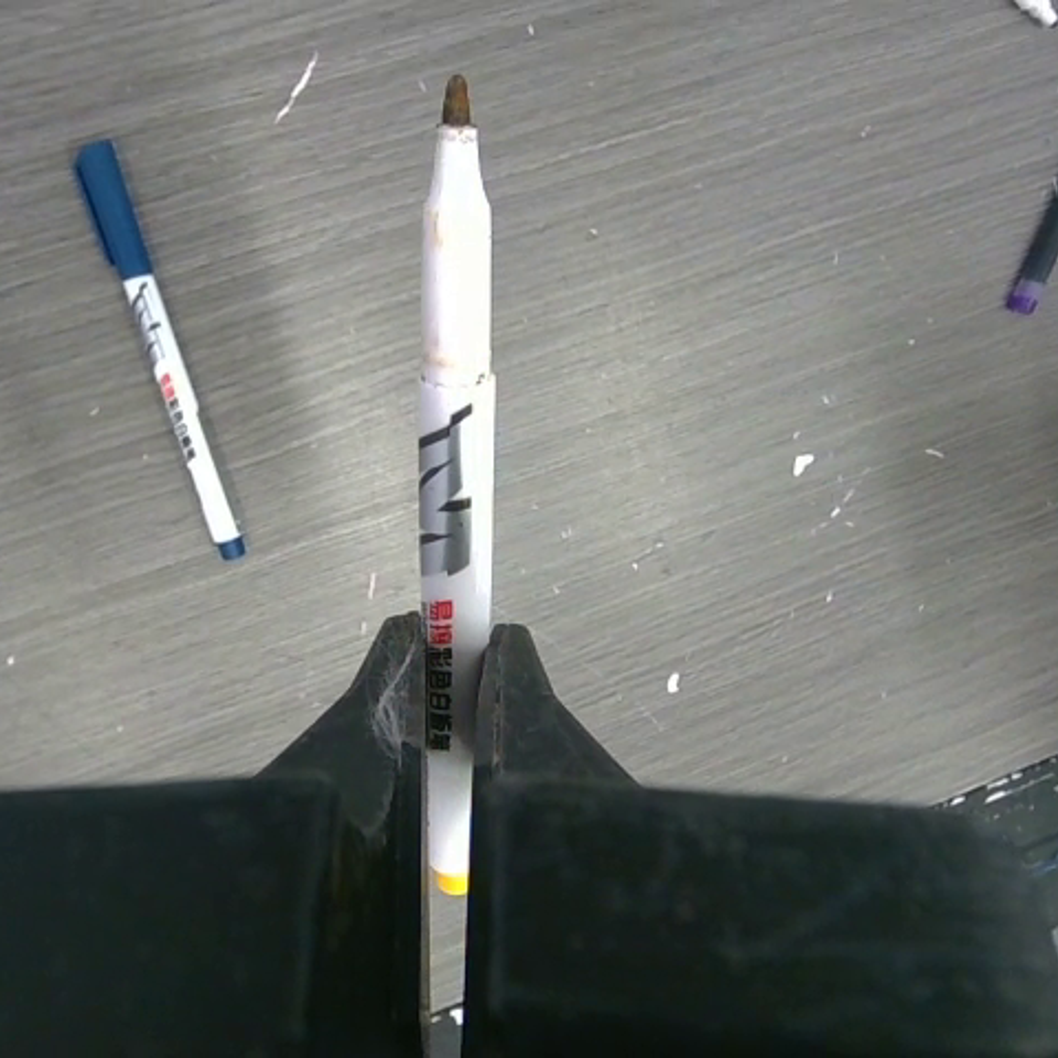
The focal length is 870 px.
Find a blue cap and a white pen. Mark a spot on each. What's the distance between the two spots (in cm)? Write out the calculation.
Blue cap: pixel (95, 164), depth ~ 26.7 cm
White pen: pixel (459, 384), depth ~ 10.7 cm
Gap in the image plane ~ 14.8 cm
Depth gap = 26.7 - 10.7 = 16.0 cm
Distance = sqrt(gap in the image plane**2 + depth gap**2) = sqrt(14.8**2 + 16.0**2) = 21.8 cm
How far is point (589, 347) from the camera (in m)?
0.33
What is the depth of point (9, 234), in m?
0.27
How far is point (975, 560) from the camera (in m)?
0.39
